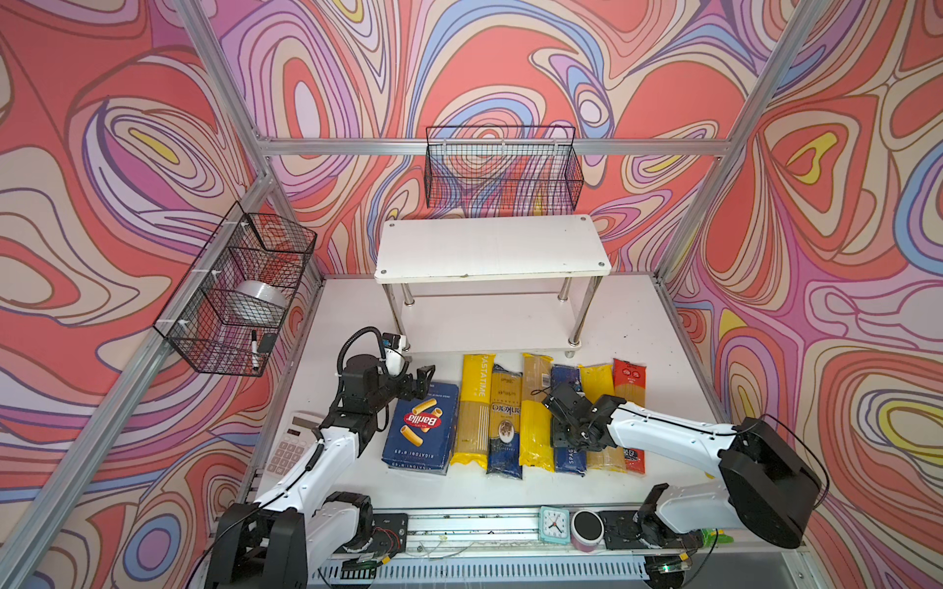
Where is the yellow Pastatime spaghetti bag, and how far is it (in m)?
(474, 415), 0.892 m
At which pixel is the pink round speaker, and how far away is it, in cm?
(587, 527), 71.0 cm
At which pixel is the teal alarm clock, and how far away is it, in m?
(554, 522), 0.747 m
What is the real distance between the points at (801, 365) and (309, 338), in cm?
121.5
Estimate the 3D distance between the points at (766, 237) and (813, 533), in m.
0.63
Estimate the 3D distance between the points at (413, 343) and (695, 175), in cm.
91.8
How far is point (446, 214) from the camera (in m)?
1.11
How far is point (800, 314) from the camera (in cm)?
73.5
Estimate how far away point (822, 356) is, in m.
0.70
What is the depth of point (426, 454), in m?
0.79
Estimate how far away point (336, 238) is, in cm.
115.1
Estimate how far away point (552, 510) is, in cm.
75.7
